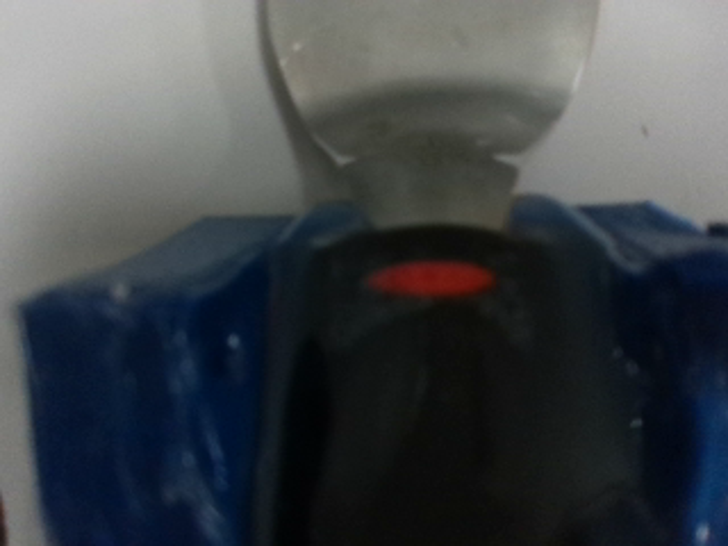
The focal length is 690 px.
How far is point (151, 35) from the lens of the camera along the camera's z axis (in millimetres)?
268
